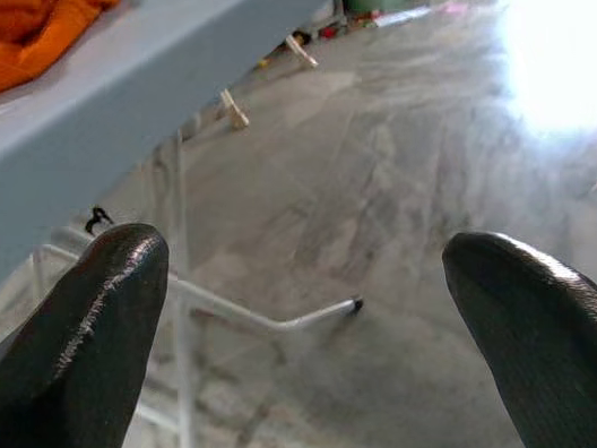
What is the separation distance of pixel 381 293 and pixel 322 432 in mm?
329

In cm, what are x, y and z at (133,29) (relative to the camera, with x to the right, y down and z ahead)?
(-9.6, -11.3, 26.3)

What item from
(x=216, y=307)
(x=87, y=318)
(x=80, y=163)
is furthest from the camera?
(x=216, y=307)

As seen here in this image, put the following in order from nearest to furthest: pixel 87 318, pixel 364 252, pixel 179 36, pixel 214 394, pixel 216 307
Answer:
pixel 87 318
pixel 179 36
pixel 216 307
pixel 214 394
pixel 364 252

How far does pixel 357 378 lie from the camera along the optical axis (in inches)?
34.47

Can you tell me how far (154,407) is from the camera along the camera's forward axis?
0.902 meters

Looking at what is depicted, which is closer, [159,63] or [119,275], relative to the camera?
[119,275]

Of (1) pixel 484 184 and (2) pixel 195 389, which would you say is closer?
(2) pixel 195 389

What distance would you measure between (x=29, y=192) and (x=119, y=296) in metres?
0.145

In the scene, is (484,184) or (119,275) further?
(484,184)

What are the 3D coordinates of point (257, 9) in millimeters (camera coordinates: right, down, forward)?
(-27, -141, 298)

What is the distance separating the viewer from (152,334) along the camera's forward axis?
0.309 ft

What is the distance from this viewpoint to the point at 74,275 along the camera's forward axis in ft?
0.242

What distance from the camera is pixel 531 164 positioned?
4.134ft

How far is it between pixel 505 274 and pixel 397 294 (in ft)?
3.123

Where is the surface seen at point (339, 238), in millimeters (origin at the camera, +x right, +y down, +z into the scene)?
(105, 36, 1168)

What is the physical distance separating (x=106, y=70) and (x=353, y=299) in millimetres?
807

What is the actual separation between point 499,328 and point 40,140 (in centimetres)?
18.8

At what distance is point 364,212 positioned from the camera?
4.025ft

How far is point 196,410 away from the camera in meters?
0.881

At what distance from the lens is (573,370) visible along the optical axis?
64 mm

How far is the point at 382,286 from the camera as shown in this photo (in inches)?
40.50
